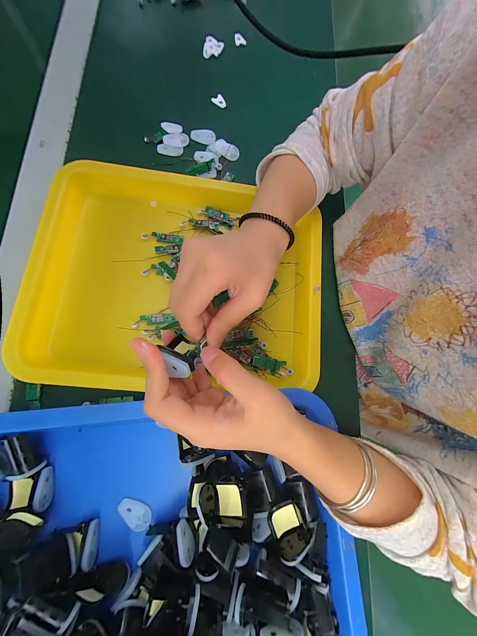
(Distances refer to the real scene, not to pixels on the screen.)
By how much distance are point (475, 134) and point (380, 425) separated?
1.133 ft

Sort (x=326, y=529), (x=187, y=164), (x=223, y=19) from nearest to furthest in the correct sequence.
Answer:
(x=326, y=529)
(x=187, y=164)
(x=223, y=19)

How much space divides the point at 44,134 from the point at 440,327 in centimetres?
52.6

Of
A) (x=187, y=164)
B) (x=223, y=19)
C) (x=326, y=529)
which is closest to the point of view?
(x=326, y=529)

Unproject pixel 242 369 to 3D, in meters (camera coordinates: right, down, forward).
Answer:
(0.003, 0.034, 0.152)

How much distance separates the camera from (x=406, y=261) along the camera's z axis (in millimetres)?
209

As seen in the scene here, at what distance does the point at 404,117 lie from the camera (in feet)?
0.588

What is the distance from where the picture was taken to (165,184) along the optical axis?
0.289 metres

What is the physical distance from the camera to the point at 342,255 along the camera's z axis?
0.294 m

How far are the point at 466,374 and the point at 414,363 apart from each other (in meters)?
0.039

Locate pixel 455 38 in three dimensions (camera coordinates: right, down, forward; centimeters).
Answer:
(14.0, -18.0, 14.2)

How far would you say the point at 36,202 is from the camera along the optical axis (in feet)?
1.146

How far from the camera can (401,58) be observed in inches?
6.91

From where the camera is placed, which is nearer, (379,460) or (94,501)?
(379,460)

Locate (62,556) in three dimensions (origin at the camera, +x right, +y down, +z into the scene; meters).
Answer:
(-0.164, 0.222, 0.220)

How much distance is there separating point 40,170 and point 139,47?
283 millimetres

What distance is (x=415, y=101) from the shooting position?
0.548 feet

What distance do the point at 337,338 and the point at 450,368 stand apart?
0.396ft

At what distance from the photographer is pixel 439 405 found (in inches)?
8.34

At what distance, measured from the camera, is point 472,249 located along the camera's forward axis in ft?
0.513

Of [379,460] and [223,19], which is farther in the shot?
[223,19]

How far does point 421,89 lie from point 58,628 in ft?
1.630

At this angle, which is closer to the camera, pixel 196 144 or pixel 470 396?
pixel 470 396
